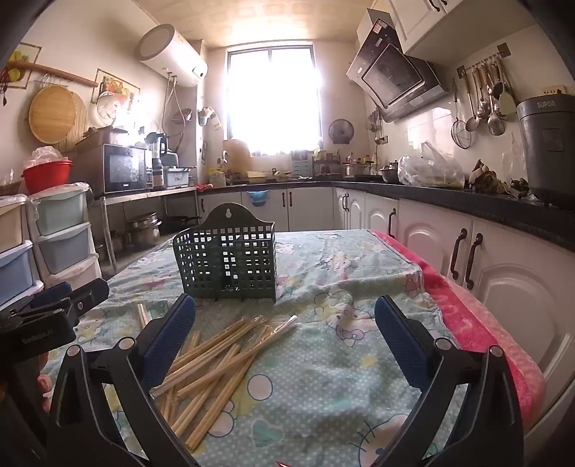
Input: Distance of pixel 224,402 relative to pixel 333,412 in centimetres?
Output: 10 centimeters
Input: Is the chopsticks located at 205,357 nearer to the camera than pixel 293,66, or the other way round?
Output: the chopsticks located at 205,357
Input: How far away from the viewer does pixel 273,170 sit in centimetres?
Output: 238 centimeters
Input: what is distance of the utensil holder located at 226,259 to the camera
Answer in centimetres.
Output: 37 centimeters
